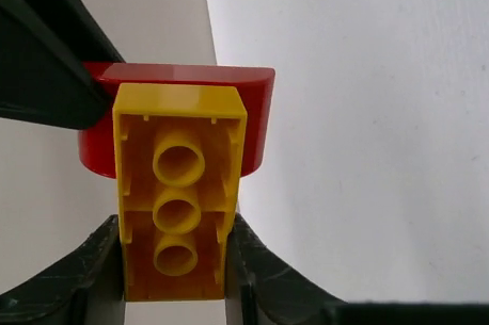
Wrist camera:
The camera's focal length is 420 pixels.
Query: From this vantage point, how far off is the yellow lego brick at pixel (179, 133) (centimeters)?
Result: Roughly 10.4 cm.
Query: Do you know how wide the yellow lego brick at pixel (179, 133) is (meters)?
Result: It measures about 0.031 m.
